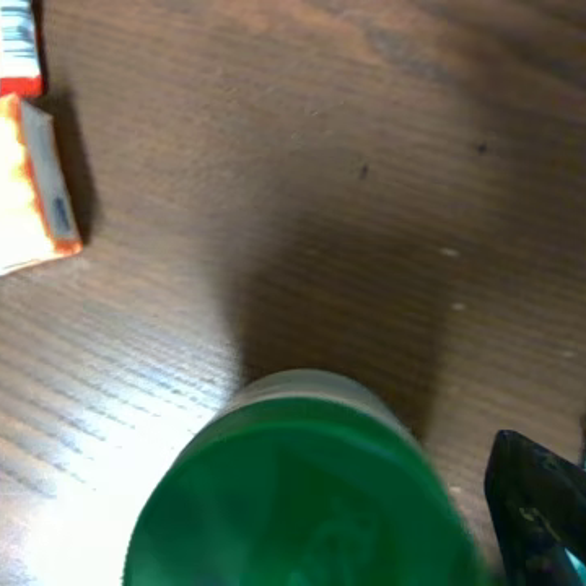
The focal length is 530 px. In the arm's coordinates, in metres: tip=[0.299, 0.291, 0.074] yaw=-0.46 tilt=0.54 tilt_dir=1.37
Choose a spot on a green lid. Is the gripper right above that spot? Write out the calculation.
Green lid: at (298, 502)
Spot straight below the gripper: (233, 484)
Offset right in the image ≈ 0.012 m
Offset up in the image ≈ -0.002 m
Image right, in the arm's axes = (cos(yaw), sin(yaw)) = (cos(-0.46), sin(-0.46)) = (0.896, -0.444)
Image up, in the arm's axes = (-sin(yaw), cos(yaw)) = (0.444, 0.896)
Move = offset right · image right + offset up · image up = 0.012 · (0.896, -0.444) + (-0.002) · (0.444, 0.896) = (0.010, -0.007) m
New position = tip + move = (0.299, 0.291) + (0.010, -0.007) = (0.309, 0.284) m
Length of the move = √(0.010² + (-0.007)²) = 0.012 m
Lined up (within 0.02 m)? 0.012 < 0.02, so yes
